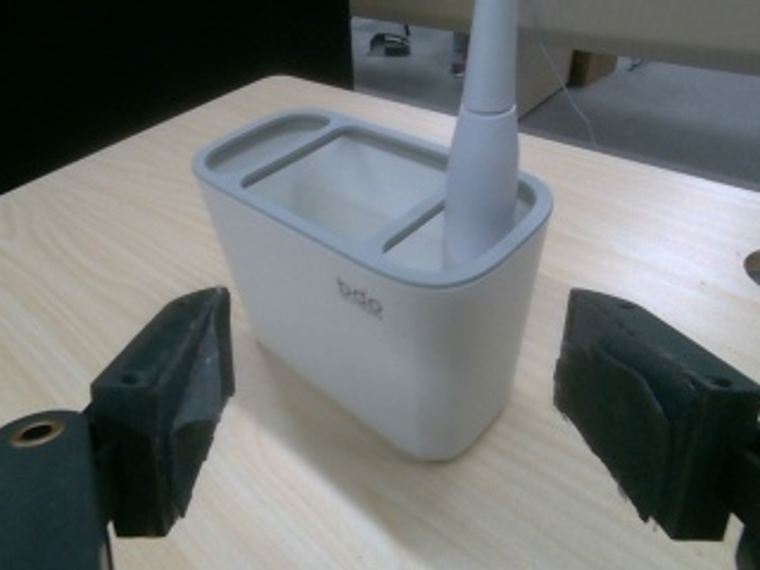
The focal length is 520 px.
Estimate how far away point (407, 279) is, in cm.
15.7
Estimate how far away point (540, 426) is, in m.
0.243
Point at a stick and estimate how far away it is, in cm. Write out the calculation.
Pixel: (485, 131)
Opposite edges: (454, 134), (516, 134)
Size in pixels = 516 - 454 = 62 px
Physical size ≈ 1.9 cm
Depth = focal length · physical size / size in pixels = 520 · 1.9 / 62 = 15.9 cm
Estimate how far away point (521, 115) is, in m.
1.860
